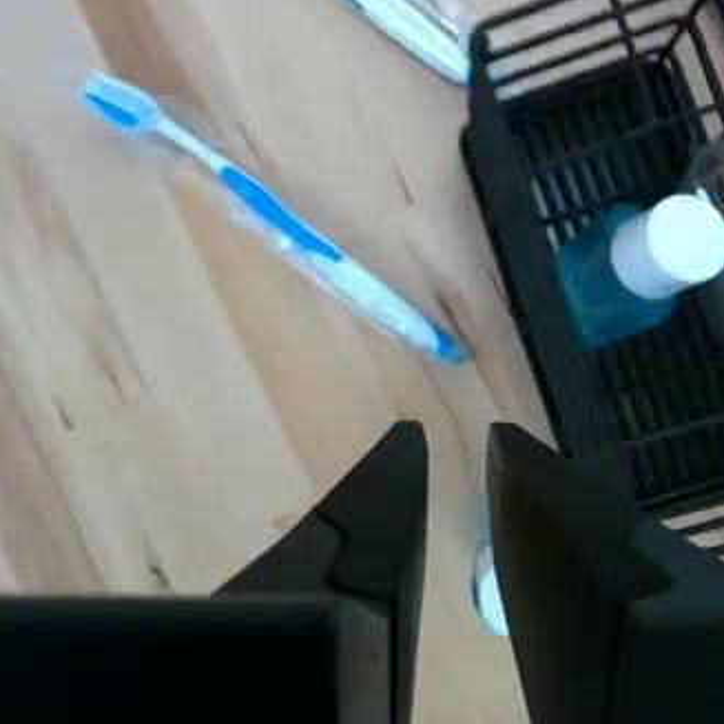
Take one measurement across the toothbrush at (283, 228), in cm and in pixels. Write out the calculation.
True span ≈ 18.1 cm
Edge pixels: (89, 76), (453, 362)
Span in the image = √((453 - 89)² + (362 - 76)²) = 463 px
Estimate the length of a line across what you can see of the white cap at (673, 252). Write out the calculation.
True span ≈ 2.2 cm
Edge pixels: (651, 208), (691, 287)
Span in the image = √((691 - 651)² + (287 - 208)²) = 89 px
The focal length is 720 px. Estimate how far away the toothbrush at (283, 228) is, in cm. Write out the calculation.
Depth = focal length × true span / span in the image = 720 × 18.1 / 463 = 28.1 cm
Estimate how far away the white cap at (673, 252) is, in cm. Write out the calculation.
Depth = focal length × true span / span in the image = 720 × 2.2 / 89 = 17.8 cm
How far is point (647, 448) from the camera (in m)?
0.258
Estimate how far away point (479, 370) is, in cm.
27.9
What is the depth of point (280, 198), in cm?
28.8
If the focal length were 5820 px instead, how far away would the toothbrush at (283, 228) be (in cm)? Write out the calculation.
Depth = focal length × true span / span in the image = 5820 × 18.1 / 463 = 227.5 cm
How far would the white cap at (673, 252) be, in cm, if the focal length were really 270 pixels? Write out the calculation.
Depth = focal length × true span / span in the image = 270 × 2.2 / 89 = 6.7 cm
